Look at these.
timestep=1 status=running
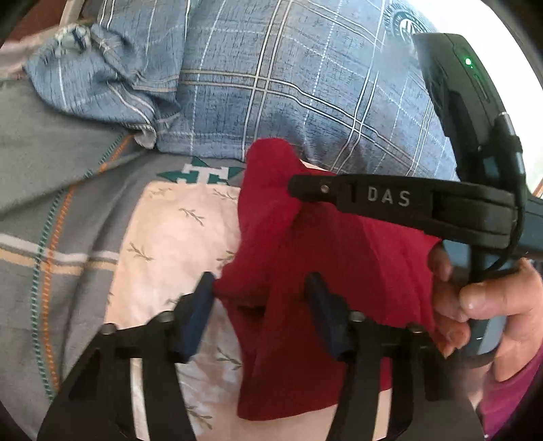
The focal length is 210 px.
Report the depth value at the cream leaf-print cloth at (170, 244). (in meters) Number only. 0.152
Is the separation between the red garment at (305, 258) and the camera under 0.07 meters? no
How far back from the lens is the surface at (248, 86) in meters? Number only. 0.217
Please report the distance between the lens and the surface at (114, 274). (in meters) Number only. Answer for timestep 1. 0.127
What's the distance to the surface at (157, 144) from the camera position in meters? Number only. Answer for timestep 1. 0.232
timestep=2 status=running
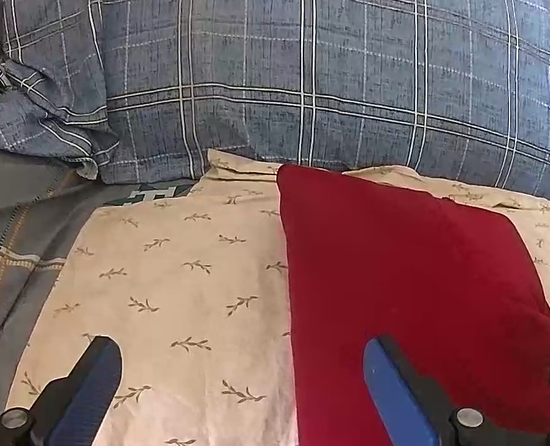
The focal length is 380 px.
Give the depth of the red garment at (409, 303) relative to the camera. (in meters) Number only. 0.199
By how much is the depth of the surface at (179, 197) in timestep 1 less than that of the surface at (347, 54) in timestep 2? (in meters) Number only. 0.248
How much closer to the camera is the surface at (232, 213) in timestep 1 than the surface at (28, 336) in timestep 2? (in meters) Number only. 0.046
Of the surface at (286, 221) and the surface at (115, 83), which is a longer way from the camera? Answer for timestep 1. surface at (115, 83)
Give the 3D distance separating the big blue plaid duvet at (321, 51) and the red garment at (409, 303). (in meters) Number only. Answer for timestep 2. 0.343
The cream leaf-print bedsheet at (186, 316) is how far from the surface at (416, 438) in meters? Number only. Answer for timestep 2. 0.206
